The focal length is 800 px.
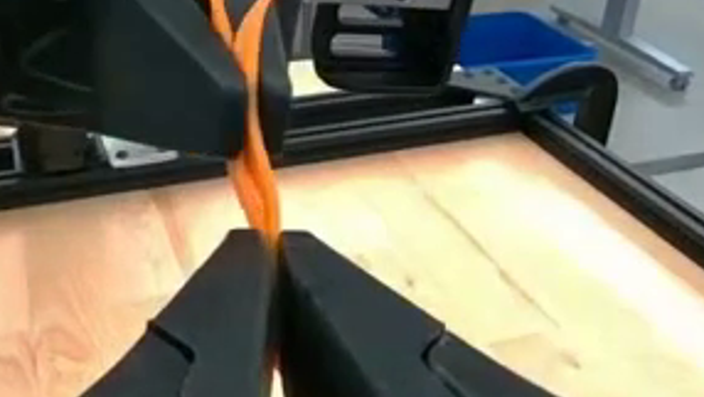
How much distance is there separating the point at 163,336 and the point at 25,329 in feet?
1.27

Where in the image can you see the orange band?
(254, 176)

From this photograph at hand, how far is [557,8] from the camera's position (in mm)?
3278

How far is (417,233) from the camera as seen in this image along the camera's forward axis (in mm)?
532

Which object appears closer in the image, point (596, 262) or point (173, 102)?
point (173, 102)

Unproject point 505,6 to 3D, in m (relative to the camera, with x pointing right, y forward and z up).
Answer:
(0.594, 3.289, 0.766)

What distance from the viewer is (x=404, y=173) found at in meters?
0.59

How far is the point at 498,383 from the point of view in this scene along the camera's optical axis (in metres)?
0.07

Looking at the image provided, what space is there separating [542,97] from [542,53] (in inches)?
82.09

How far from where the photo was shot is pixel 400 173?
1.946 ft

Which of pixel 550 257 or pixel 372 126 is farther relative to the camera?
pixel 372 126

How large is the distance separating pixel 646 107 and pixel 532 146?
220.1 cm

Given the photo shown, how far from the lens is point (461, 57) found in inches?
101.98

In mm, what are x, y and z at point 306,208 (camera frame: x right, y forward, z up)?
(-32, 546, -6)

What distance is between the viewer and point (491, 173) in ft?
1.98

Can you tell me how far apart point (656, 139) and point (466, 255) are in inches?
85.04

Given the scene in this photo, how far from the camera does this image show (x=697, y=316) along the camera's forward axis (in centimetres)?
48.8

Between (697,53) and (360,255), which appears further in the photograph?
(697,53)
